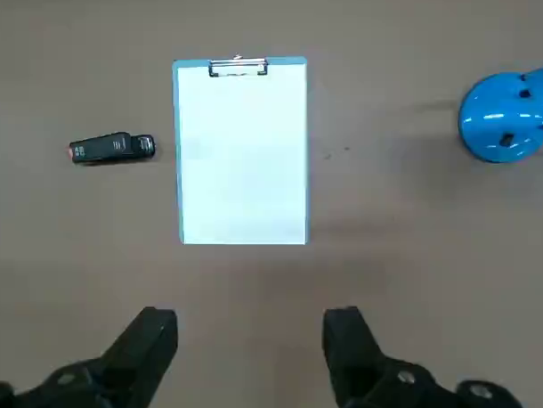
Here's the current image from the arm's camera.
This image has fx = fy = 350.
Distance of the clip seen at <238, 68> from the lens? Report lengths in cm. ~55.9 cm.
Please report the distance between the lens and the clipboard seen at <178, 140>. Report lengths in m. ~0.582 m.
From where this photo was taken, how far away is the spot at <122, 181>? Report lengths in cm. ~60.1 cm.
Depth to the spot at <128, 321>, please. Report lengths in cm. ~63.0 cm.
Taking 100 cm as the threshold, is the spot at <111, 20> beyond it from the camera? No.
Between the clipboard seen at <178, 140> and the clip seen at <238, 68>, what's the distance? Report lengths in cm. ~15.4 cm.
